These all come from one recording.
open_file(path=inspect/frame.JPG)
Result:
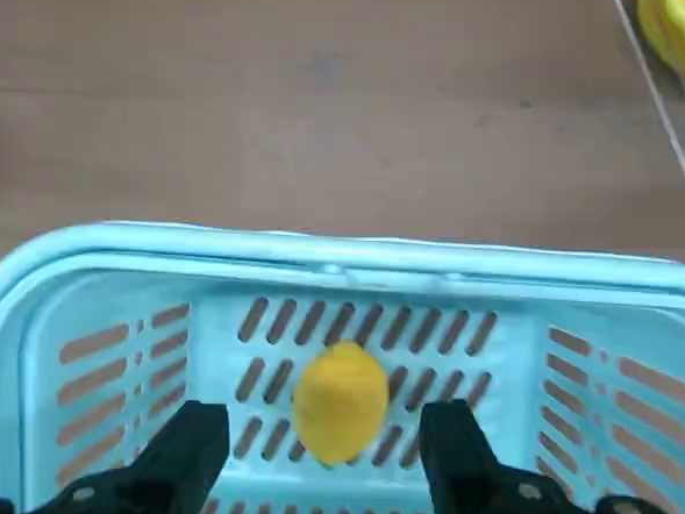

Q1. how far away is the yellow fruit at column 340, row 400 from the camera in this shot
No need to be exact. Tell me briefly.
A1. 29cm.

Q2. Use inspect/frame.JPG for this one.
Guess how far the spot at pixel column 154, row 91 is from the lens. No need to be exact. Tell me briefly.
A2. Roughly 34cm from the viewpoint.

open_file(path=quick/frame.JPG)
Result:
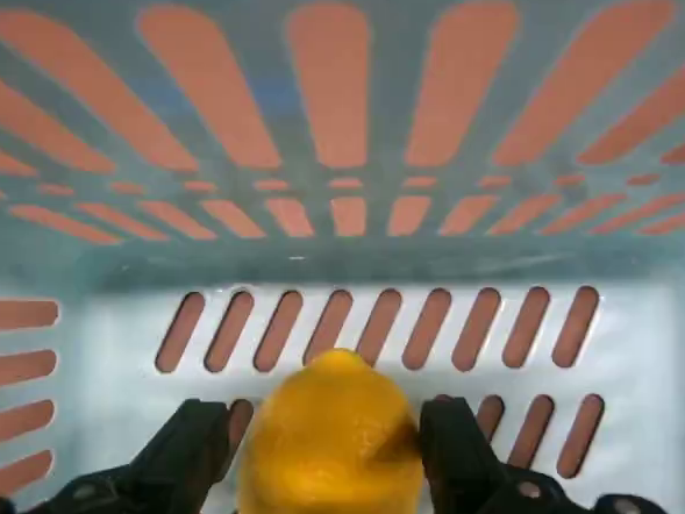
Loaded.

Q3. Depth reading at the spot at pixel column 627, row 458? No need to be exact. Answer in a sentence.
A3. That's 19cm.

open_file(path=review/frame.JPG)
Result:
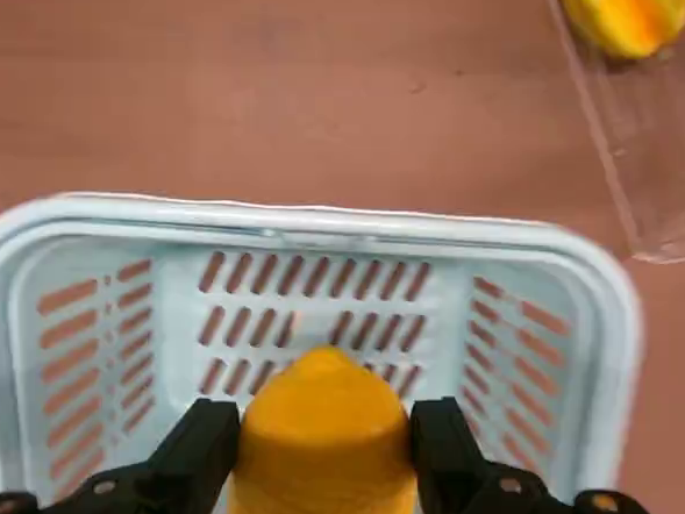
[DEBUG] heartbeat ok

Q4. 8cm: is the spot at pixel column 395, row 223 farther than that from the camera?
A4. Yes.

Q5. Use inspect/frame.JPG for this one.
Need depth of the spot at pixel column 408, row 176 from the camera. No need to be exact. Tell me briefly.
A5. Somewhere near 34cm.

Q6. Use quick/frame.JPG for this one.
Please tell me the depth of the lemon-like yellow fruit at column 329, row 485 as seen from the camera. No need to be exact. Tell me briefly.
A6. Somewhere near 12cm.

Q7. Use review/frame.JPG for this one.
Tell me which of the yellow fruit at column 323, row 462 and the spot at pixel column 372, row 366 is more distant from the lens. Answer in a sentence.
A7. The spot at pixel column 372, row 366 lies farther out.

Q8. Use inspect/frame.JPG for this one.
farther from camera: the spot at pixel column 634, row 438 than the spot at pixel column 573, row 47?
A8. No.

